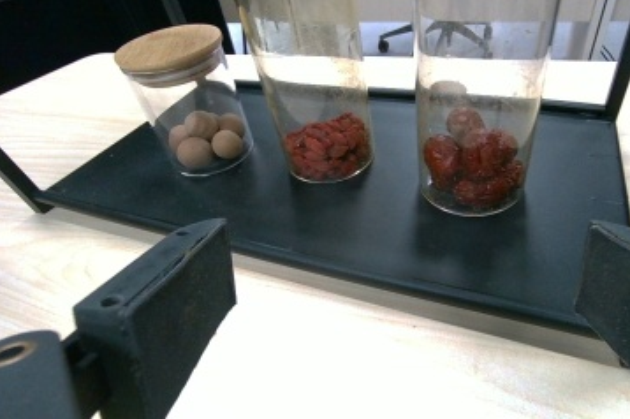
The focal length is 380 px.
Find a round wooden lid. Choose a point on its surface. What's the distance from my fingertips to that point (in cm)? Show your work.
Where the fingertips would meet: at (399, 230), depth: about 11.2 cm
Round wooden lid: at (176, 46), depth: about 24.2 cm
Ahead = object depth - fingertip depth = 24.2 - 11.2 = 13.0 cm
Right of the fingertips: about -13.1 cm
Down from the fingertips: about -10.9 cm
Straight-line distance = sqrt(ahead^2 + right^2 + down^2) = sqrt(13.0^2 + (-13.1)^2 + (-10.9)^2) = 21.4 cm
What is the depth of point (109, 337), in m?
0.058
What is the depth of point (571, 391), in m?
0.154
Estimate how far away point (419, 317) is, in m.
0.188
